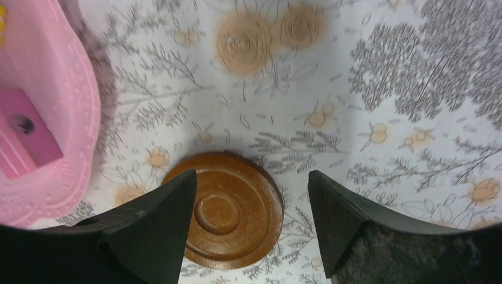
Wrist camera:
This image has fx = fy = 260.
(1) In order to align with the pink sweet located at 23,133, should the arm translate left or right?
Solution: left
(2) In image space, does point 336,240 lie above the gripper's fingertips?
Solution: no
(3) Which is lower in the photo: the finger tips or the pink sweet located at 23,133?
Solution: the finger tips
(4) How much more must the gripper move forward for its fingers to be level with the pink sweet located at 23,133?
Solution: ~0.053 metres
